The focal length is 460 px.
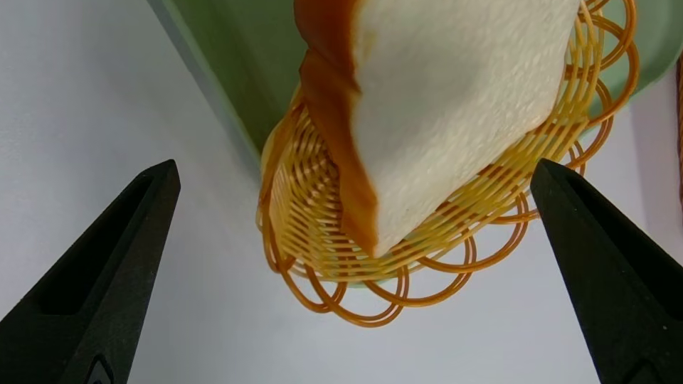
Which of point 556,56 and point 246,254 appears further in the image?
point 246,254

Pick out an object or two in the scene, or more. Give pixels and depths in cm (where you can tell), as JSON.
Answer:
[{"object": "spongy bread", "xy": [452, 70], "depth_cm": 14.0}, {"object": "looped wire coaster", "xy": [352, 270]}]

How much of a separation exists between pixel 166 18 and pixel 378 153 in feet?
0.309

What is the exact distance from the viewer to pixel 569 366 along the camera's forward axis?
367 mm

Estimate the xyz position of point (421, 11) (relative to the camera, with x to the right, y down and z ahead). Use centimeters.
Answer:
(2.0, -4.5, 11.7)

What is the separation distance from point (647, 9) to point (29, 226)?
33.8cm

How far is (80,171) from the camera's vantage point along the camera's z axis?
16.7 cm

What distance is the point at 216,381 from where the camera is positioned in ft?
0.727

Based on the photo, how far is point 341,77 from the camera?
11.8 cm

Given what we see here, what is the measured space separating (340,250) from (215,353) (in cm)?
8.8

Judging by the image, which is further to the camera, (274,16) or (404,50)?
(274,16)

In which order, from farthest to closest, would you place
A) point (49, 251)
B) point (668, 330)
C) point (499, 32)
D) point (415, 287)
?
point (415, 287)
point (49, 251)
point (499, 32)
point (668, 330)

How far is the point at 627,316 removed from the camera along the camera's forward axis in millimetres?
81

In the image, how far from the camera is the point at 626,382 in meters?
0.082

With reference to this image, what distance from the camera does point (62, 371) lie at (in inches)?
2.37

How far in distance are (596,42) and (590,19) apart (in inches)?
0.45

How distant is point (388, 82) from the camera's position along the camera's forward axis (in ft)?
0.409

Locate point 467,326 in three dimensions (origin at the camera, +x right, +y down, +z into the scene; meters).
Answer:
(0.079, 0.085, 0.295)
